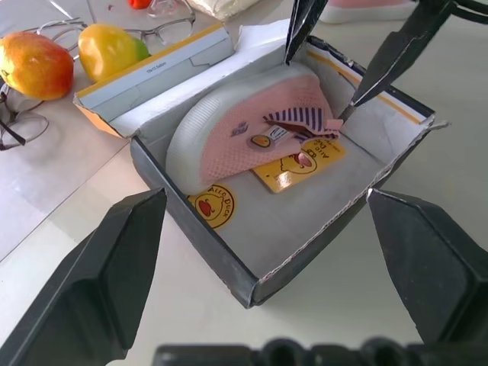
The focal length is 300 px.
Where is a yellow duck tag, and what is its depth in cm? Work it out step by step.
Position in the image: (280, 174)
Edges: (296, 154), (307, 178)
Size in pixels = sqrt((307 - 296)**2 + (178 - 154)**2) = 26 px
Real size ~ 2.3 cm
Distance = focal length * real size / size in pixels = 300 * 2.3 / 26 = 26.5 cm
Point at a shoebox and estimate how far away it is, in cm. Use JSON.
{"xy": [258, 235], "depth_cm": 23.6}
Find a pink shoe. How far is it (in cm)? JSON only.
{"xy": [339, 11], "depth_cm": 37.5}
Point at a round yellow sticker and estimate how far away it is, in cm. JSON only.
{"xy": [216, 203], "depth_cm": 24.9}
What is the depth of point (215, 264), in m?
0.200
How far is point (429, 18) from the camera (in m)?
0.169
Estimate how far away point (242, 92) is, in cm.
23.7
